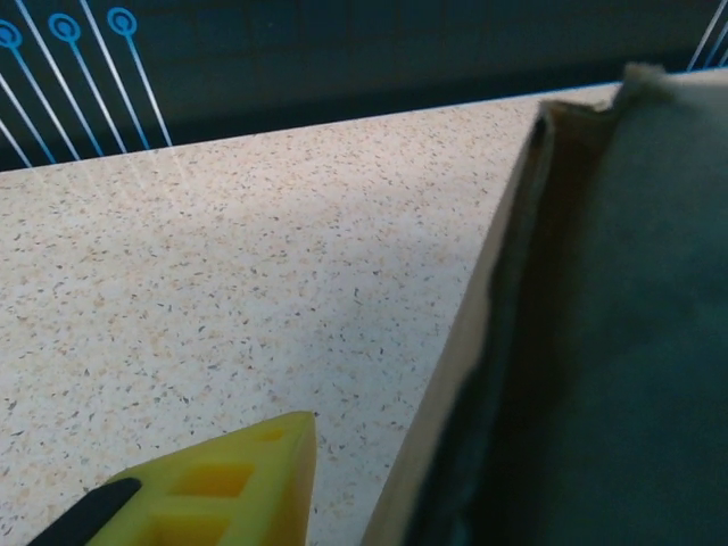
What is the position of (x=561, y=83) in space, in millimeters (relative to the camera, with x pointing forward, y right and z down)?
(416, 187, -179)

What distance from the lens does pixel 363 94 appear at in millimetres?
380

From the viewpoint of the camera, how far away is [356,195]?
30.6cm

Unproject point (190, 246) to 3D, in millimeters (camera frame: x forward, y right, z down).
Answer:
(277, -109, -16)

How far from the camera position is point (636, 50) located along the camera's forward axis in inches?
16.11

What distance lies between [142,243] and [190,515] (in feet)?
0.841

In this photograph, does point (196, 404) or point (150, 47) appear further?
point (150, 47)

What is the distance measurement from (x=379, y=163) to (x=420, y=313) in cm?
13.8

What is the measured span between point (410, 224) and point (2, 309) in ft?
0.798

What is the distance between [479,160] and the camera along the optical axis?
1.079 ft

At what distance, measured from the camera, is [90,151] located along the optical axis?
0.356m

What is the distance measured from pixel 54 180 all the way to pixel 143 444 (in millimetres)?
233

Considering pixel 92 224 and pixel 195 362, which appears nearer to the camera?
pixel 195 362

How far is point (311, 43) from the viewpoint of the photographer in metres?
0.339

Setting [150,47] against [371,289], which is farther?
[150,47]

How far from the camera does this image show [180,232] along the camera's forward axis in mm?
286

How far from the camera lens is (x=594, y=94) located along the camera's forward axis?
1.279 feet
